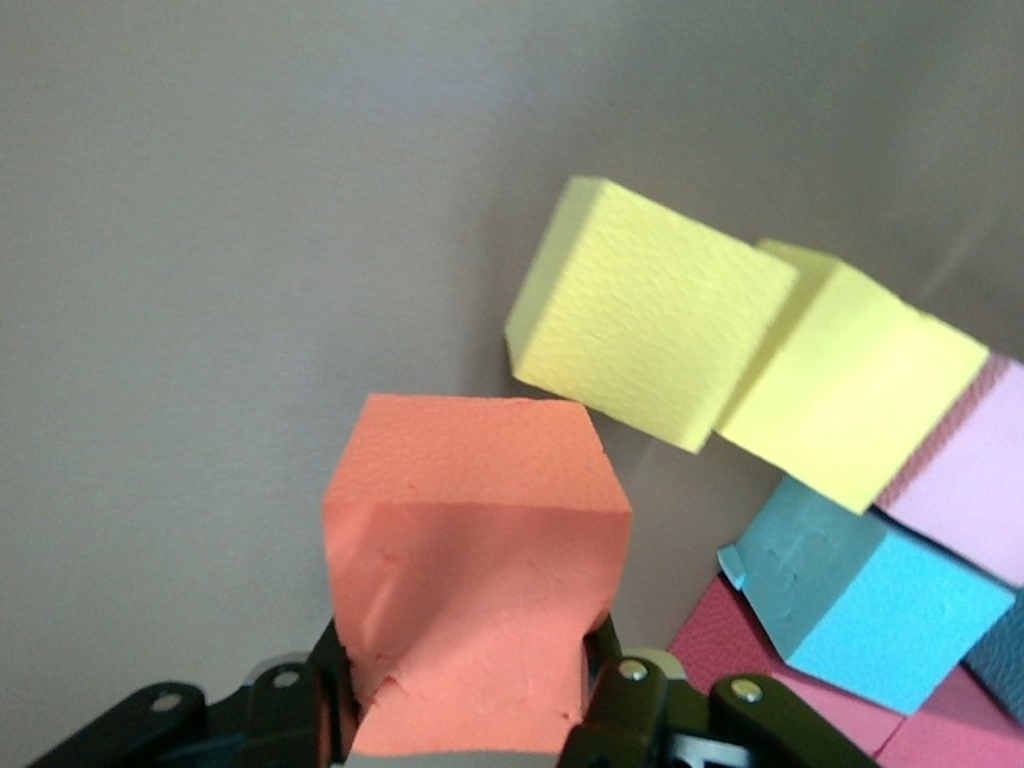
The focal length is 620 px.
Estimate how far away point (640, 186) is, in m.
0.22
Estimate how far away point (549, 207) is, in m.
0.22
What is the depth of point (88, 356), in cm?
23.0
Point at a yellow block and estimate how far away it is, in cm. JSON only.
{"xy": [645, 311], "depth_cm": 16.7}
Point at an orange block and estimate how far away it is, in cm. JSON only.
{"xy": [477, 516], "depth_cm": 11.6}
